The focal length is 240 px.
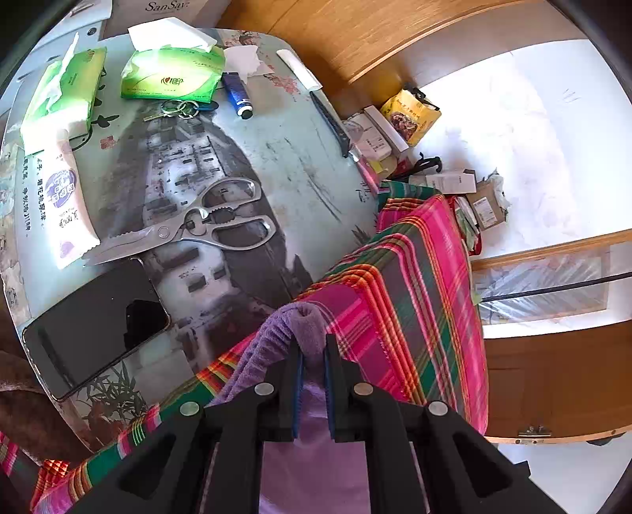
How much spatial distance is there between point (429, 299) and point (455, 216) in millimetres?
798

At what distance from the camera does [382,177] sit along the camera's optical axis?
1.019 m

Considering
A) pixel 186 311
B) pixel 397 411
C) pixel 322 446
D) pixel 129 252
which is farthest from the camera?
pixel 186 311

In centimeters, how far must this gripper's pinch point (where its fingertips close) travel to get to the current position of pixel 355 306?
6.6

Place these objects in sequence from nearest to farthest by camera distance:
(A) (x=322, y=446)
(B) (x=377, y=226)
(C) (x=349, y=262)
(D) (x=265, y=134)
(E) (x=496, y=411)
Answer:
1. (A) (x=322, y=446)
2. (C) (x=349, y=262)
3. (D) (x=265, y=134)
4. (B) (x=377, y=226)
5. (E) (x=496, y=411)

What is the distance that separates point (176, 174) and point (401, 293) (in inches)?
10.83

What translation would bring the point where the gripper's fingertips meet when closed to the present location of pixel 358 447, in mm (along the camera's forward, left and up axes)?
(22, -35, -97)

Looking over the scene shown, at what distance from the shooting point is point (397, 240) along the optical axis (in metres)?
0.250

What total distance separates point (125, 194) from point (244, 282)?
169mm

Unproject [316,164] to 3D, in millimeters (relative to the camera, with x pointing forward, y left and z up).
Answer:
(359, -4, 182)

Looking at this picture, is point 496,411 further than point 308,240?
Yes

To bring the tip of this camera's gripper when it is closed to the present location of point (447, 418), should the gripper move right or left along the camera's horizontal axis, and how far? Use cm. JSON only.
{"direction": "right", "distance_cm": 4.1}

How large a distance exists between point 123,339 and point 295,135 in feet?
1.202

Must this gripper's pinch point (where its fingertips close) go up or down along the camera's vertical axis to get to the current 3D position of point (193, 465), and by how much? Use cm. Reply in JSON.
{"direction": "down", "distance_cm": 1.7}

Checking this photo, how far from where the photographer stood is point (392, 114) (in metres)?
0.867

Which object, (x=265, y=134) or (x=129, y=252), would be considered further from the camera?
(x=265, y=134)

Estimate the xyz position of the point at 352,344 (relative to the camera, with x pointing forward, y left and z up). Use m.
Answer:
(0.182, -0.030, -0.052)

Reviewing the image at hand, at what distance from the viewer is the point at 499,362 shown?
4.097 ft

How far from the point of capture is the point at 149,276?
19.7 centimetres

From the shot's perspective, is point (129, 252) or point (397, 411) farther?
point (129, 252)

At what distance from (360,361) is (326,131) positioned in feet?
1.301

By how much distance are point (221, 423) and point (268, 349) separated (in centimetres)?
5.8

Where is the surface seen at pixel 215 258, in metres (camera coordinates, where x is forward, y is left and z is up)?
(0.244, 0.105, 0.020)

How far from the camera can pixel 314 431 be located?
0.131 m

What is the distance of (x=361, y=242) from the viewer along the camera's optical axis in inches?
15.65

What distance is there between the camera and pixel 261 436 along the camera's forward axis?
0.062m

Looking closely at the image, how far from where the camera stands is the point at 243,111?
0.883 feet
